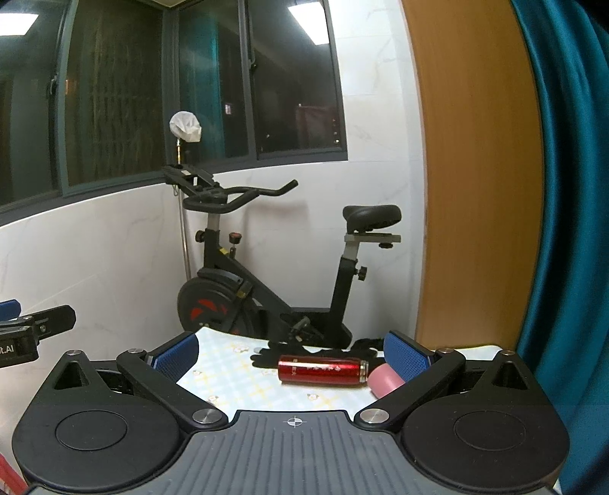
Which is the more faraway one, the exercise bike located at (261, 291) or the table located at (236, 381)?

The exercise bike

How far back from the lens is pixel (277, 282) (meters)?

Around 1.440 m

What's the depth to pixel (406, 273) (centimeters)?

Around 124.9 cm

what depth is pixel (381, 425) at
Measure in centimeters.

Around 5.3 cm

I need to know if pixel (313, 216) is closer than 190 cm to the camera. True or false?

True

